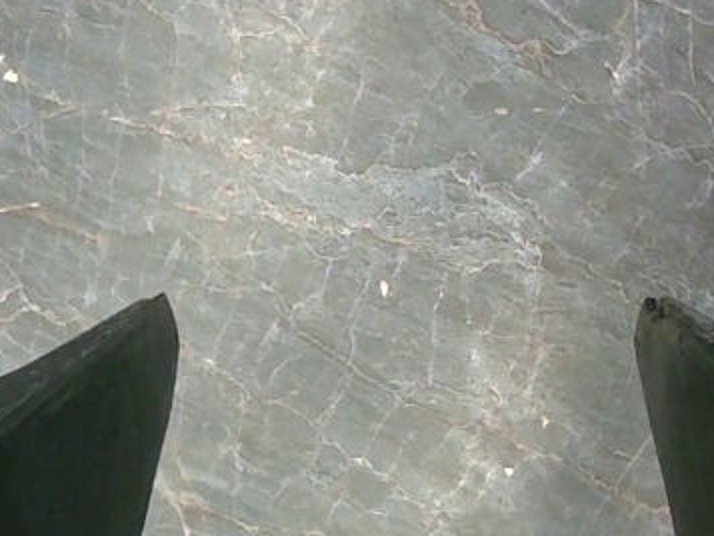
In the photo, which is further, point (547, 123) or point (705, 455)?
point (547, 123)

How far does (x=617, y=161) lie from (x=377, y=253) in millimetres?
88

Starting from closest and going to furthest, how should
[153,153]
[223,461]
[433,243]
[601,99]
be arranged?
1. [601,99]
2. [433,243]
3. [153,153]
4. [223,461]

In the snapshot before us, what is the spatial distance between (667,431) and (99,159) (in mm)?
252

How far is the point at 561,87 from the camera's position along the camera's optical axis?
27.0cm

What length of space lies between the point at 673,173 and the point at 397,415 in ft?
0.427

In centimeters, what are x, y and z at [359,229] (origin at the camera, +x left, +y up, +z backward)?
(-0.1, 1.4, -30.4)

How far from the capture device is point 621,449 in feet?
0.975

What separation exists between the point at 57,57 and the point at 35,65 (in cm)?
1.0

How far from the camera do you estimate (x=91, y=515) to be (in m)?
0.114

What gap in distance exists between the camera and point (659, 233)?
0.273m

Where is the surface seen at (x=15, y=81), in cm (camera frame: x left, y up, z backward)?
(12.8, 7.1, -32.9)

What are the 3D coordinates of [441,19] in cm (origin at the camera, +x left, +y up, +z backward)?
(-2.8, 8.1, -27.6)

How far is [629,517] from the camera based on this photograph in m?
0.303

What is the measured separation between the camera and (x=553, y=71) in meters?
0.269

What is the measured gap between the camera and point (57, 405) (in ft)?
0.335

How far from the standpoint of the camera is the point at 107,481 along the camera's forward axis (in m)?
0.119

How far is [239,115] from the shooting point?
1.004ft

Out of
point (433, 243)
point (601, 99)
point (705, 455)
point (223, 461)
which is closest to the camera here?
point (705, 455)

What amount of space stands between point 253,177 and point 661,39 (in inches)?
5.75

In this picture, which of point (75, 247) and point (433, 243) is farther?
point (75, 247)

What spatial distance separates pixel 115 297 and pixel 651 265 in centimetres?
20.0

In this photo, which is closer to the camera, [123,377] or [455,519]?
[123,377]
